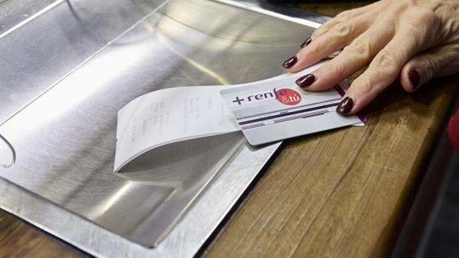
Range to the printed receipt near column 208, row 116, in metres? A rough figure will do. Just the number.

0.56

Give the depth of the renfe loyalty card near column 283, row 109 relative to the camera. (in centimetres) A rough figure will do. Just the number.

56

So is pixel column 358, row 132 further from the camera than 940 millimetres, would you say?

Nope

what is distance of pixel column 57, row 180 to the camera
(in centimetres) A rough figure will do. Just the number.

52

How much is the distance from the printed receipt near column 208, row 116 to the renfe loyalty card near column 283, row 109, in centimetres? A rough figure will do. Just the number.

5

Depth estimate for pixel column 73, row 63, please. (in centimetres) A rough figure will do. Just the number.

60

